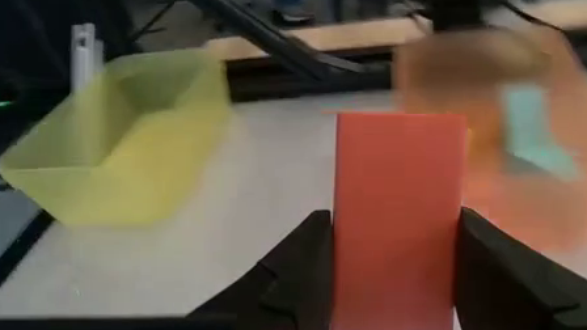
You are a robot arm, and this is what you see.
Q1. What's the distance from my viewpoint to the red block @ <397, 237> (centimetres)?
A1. Depth: 9.7 cm.

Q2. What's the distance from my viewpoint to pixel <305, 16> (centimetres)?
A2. Depth: 254.4 cm.

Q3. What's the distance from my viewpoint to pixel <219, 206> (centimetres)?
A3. Depth: 35.1 cm.

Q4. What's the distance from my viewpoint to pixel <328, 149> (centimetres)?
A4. Depth: 37.4 cm.

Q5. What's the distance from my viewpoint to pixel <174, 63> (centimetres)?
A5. Depth: 43.9 cm.

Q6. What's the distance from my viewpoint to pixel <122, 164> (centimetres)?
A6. Depth: 31.5 cm.

